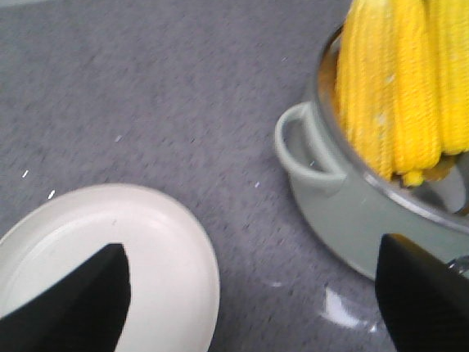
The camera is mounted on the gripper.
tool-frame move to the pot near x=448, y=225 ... right 5.1 inches; down 2.4 inches; forward 5.0 inches
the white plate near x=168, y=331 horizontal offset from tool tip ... left 2.5 inches
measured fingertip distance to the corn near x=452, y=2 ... 12.9 inches
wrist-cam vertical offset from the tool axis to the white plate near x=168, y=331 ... down 6.9 inches
